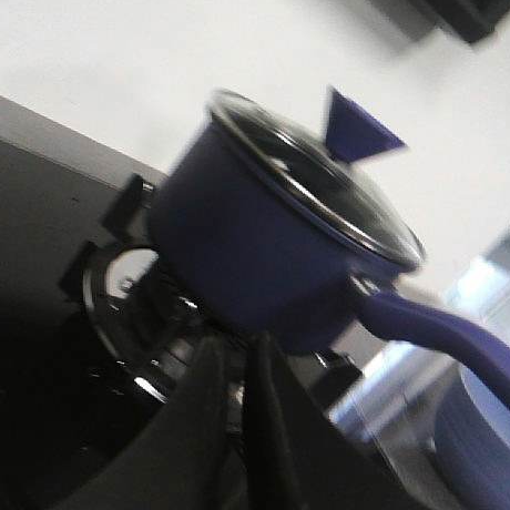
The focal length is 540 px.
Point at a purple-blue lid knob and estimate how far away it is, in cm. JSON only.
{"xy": [356, 135], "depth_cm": 32.6}
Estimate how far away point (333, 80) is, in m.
0.613
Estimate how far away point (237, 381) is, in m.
0.104
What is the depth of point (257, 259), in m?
0.275
